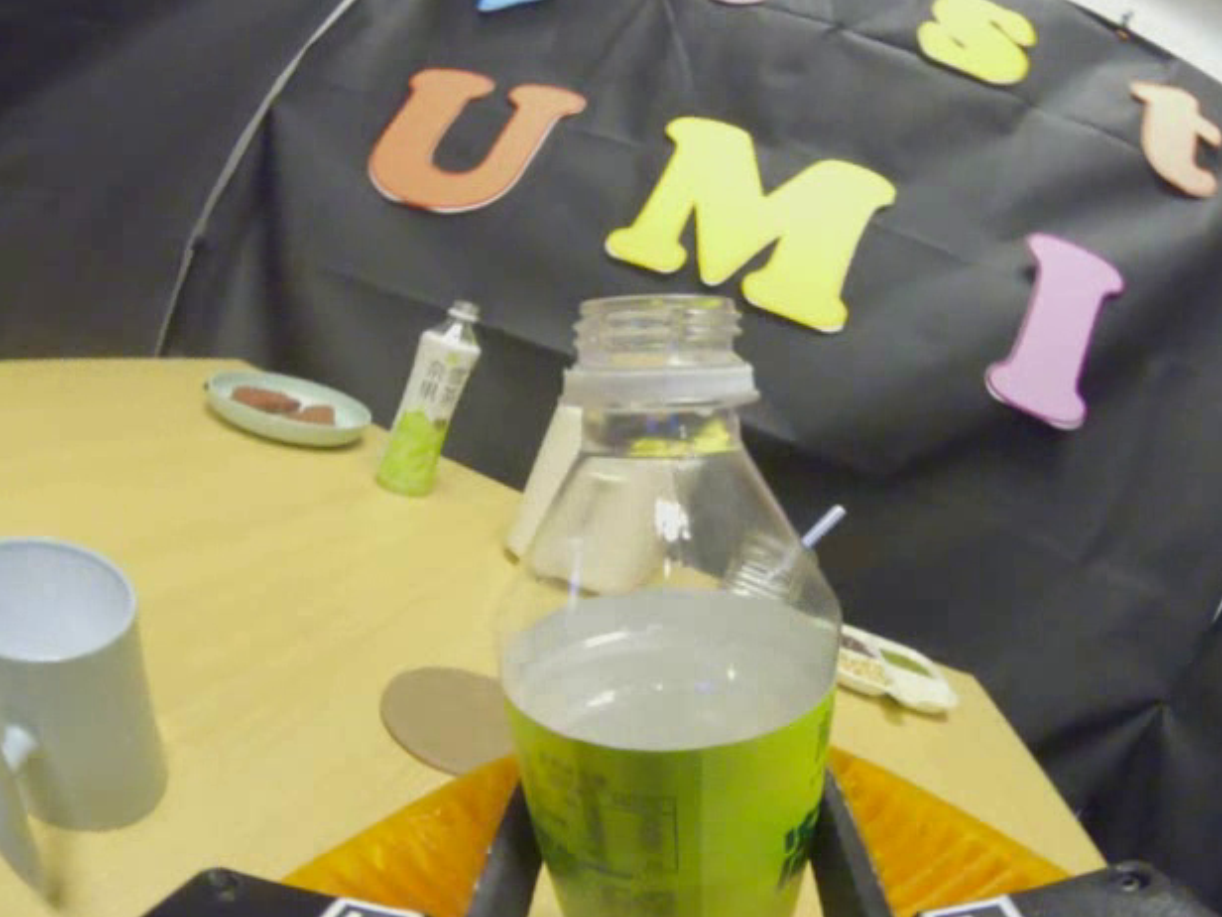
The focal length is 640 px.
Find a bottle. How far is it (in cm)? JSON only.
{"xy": [667, 614], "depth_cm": 9.7}
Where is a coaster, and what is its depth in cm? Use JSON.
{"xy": [437, 699], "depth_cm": 32.3}
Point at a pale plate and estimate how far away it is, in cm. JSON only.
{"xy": [322, 435], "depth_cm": 61.8}
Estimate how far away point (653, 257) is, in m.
0.80
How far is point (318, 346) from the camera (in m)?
0.82
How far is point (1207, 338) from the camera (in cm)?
66.7
